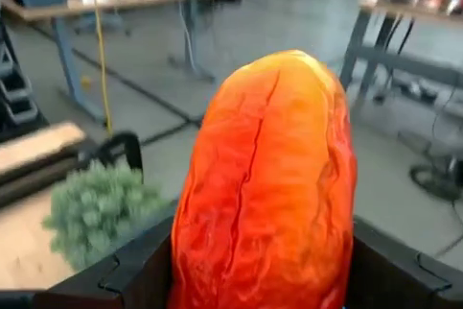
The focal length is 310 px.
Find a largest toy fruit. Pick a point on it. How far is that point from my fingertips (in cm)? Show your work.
Where the fingertips would meet: at (250, 227), depth ≈ 10.9 cm
Largest toy fruit: at (263, 196), depth ≈ 7.7 cm
Ahead = object depth - fingertip depth = 7.7 - 10.9 = -3.2 cm
Right of the fingertips ≈ 0.0 cm
Down from the fingertips ≈ -1.3 cm
Total distance = √(ahead² + right² + down²) = √((-3.2)² + 0.0² + (-1.3)²) = 3.5 cm
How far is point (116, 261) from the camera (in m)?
0.069
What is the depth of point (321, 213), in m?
0.077
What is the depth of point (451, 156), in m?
2.153
